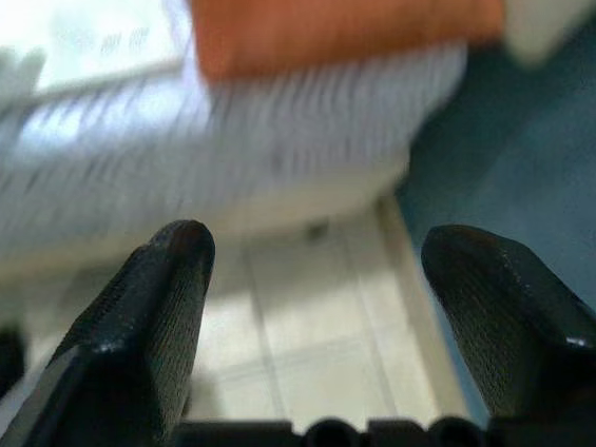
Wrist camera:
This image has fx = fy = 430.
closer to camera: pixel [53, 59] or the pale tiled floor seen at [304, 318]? pixel [53, 59]
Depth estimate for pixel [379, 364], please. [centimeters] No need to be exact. 77 cm
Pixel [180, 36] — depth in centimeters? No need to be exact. 35 cm
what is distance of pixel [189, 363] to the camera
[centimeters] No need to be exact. 8 cm
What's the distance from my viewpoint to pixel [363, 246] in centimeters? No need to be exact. 83 cm
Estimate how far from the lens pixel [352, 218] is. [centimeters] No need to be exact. 84 cm
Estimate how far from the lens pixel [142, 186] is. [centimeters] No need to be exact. 49 cm
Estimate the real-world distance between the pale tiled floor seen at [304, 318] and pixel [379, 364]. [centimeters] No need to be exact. 16 cm
